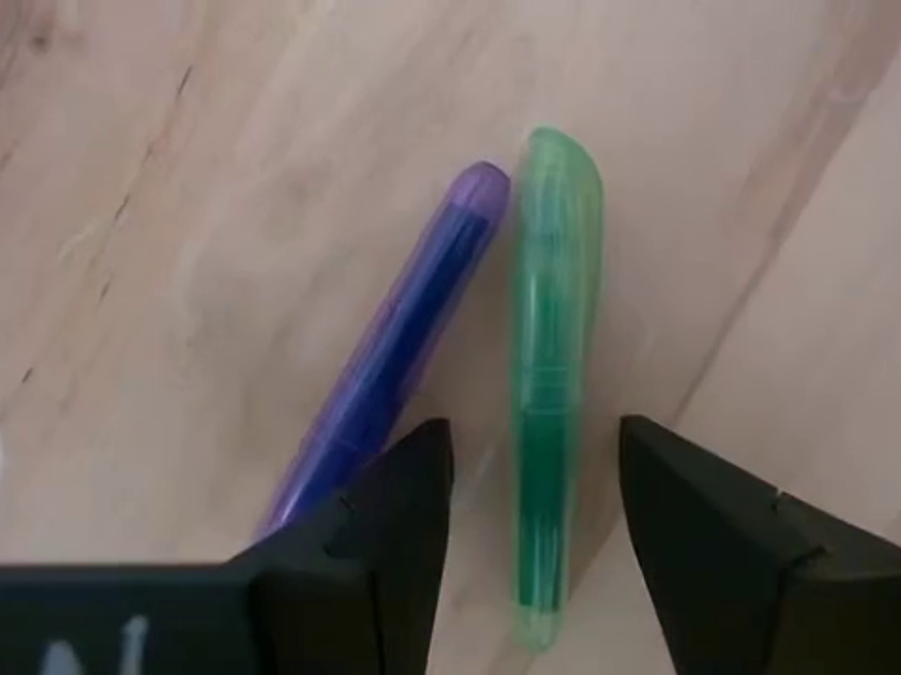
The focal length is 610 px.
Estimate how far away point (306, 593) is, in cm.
4.2
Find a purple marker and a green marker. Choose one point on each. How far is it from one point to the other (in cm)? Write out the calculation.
Purple marker: at (359, 413), depth ≈ 9.9 cm
Green marker: at (560, 186), depth ≈ 9.7 cm
Gap across the image ≈ 4.9 cm
Depth gap = 9.9 - 9.7 = 0.2 cm
Total distance = sqrt(gap across the image^2 + depth gap^2) = sqrt(4.9^2 + 0.2^2) = 4.9 cm
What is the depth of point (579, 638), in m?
0.110
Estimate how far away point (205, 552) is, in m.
0.107
